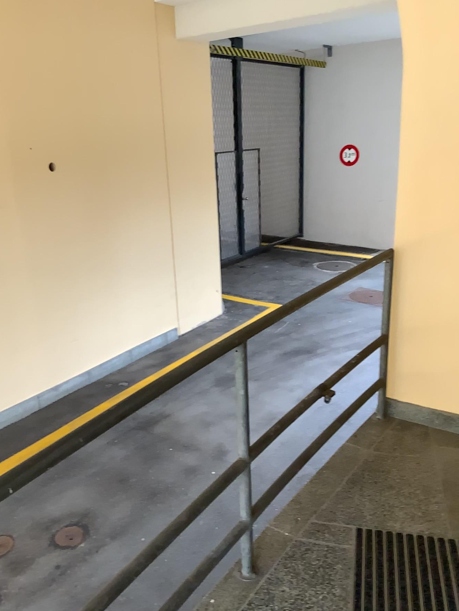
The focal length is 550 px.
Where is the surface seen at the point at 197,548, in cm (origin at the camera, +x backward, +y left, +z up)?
(-307, 18, -135)

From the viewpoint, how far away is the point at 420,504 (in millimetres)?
2336

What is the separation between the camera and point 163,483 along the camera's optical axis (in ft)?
13.1

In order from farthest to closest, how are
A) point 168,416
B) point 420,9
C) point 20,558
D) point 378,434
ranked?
point 168,416
point 20,558
point 378,434
point 420,9

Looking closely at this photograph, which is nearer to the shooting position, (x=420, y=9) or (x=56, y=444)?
(x=56, y=444)

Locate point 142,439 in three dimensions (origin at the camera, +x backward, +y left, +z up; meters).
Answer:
(-4.53, 0.71, -1.10)

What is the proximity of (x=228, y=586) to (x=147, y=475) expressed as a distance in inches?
87.9

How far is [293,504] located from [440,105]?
1894 millimetres

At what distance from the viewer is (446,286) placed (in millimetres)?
2739

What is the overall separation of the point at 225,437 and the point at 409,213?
8.60ft

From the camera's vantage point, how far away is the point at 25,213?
15.6 ft

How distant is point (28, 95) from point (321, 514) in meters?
4.07

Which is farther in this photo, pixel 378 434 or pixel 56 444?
pixel 378 434

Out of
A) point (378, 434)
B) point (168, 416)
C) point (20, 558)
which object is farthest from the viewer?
point (168, 416)

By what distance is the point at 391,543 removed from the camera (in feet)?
6.95

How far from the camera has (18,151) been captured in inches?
181

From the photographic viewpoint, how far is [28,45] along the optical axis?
178 inches

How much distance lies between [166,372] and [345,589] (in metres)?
1.09

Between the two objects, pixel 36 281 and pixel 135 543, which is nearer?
pixel 135 543

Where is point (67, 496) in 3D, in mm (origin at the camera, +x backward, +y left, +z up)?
(-3884, 1142, -1347)

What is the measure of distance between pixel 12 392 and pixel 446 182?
3.99 m

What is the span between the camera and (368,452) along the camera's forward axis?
273 cm

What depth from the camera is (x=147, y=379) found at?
139 centimetres
